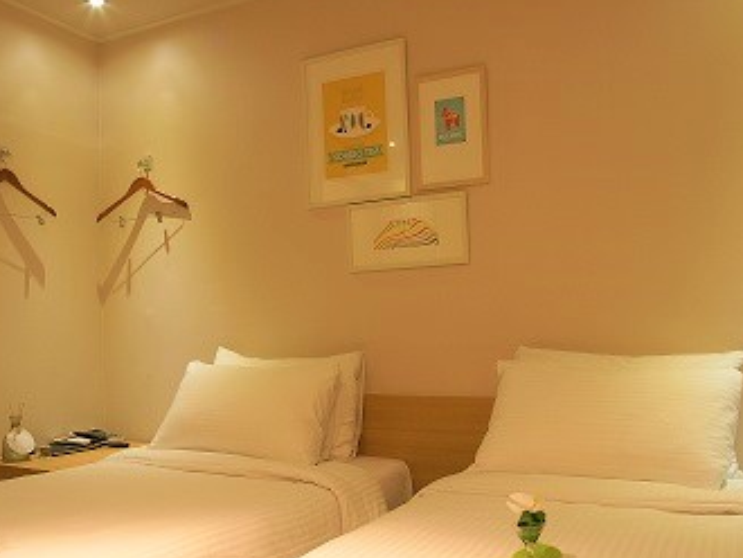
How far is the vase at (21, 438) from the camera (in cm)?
277.8
